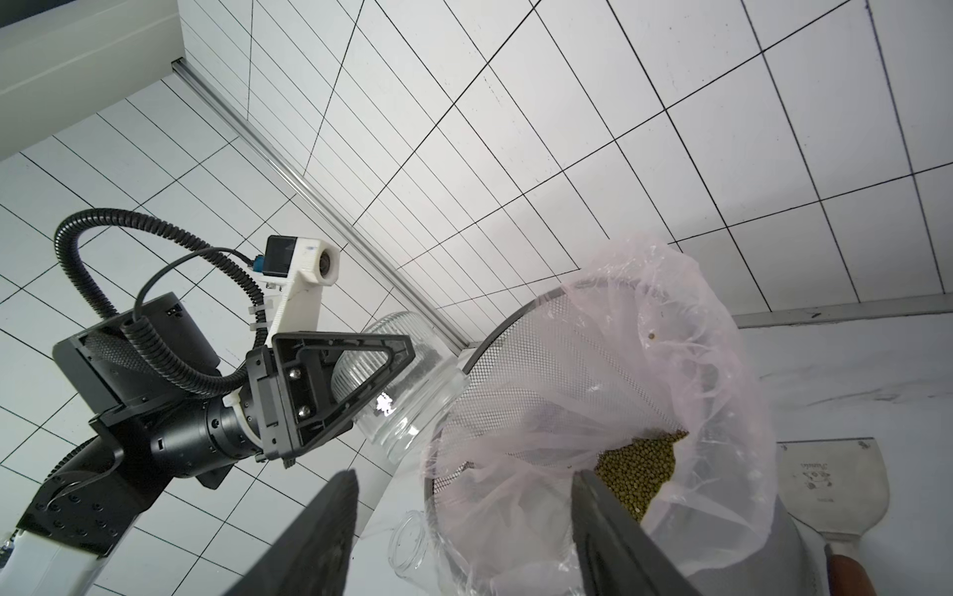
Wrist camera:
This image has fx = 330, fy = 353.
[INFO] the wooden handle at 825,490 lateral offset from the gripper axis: 335 mm right
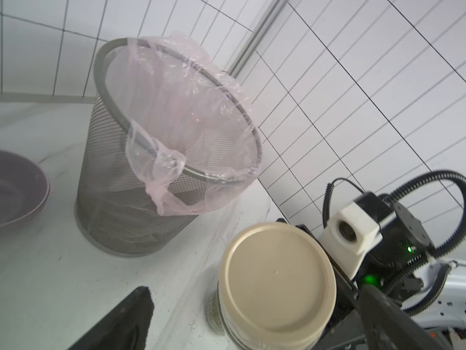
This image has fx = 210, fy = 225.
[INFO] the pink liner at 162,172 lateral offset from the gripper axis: 85 mm left
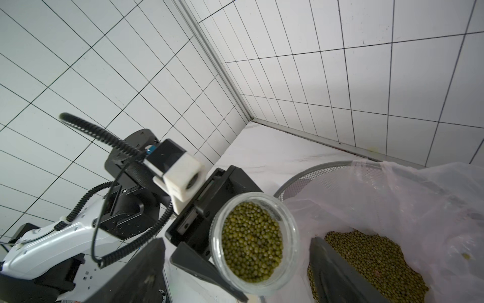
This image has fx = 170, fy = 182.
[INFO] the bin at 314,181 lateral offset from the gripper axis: 124 mm right
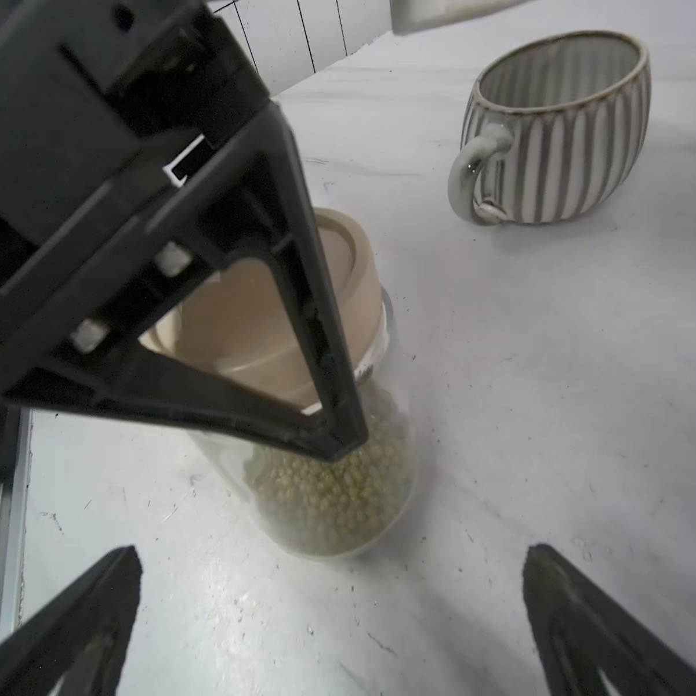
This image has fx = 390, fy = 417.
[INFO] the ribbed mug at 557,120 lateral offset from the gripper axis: 119 mm right
